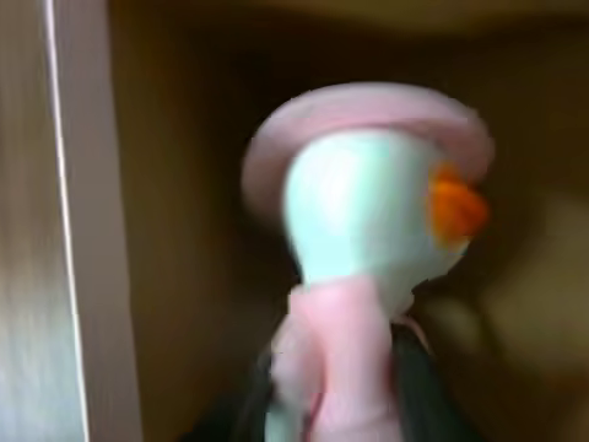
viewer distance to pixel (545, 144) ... 0.136 metres
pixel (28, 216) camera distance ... 0.239 metres
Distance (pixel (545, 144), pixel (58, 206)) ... 0.243 metres
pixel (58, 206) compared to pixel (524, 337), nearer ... Pixel (524, 337)
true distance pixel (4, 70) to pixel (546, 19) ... 0.285 metres
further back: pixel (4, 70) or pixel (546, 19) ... Pixel (4, 70)
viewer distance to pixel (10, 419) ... 0.251 metres
